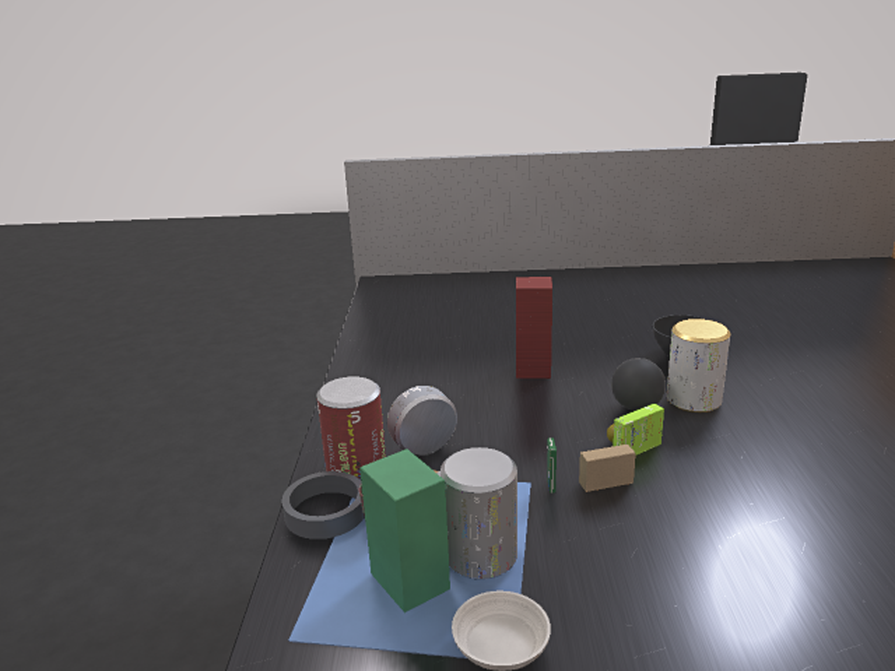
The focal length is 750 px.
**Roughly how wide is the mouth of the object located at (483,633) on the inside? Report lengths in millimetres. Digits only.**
80

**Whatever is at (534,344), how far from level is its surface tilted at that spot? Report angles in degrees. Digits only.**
90

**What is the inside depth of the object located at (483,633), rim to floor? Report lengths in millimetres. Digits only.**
18

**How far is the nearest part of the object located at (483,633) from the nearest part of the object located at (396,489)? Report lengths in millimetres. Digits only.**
42

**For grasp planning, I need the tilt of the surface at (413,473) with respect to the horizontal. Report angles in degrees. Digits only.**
0

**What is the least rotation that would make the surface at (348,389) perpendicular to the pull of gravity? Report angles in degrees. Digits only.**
0

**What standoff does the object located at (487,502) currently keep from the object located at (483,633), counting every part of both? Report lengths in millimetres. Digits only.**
38

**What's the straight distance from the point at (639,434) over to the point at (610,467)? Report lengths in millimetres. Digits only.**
83

